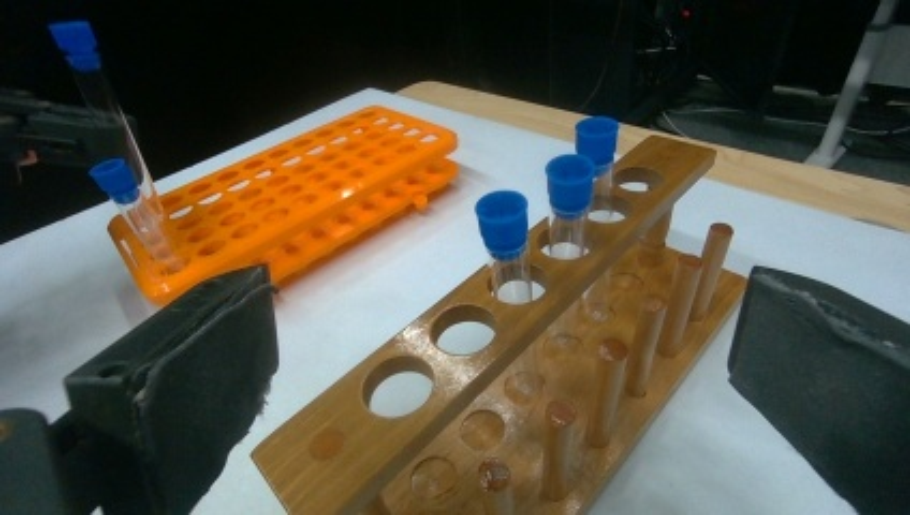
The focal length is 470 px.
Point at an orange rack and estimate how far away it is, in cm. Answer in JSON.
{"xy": [295, 200], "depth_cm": 32.5}
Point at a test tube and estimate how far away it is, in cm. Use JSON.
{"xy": [501, 209], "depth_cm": 15.1}
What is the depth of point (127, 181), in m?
0.236
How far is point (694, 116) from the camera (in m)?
1.797
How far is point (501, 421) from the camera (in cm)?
21.0
